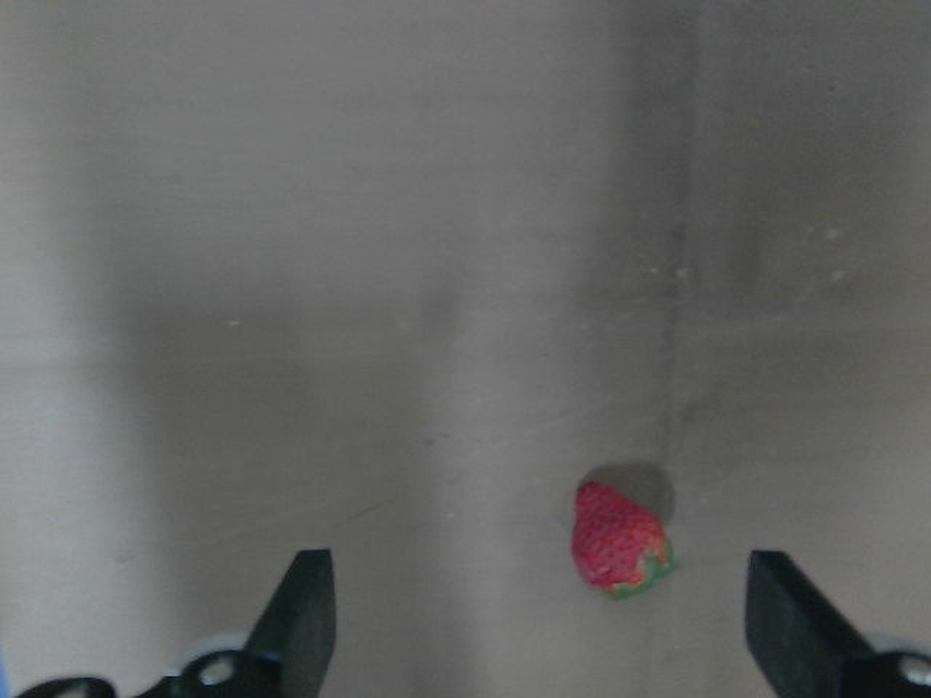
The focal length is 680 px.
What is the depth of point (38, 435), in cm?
21.4
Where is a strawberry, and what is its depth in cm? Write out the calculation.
Position in the image: (621, 551)
Edge pixels: (576, 521), (663, 573)
Span in the image = sqrt((663 - 576)**2 + (573 - 521)**2) = 101 px
Real span ~ 3.3 cm
Depth = focal length * real span / span in the image = 680 * 3.3 / 101 = 22.2 cm
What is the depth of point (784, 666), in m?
0.114
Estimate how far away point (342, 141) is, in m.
0.198
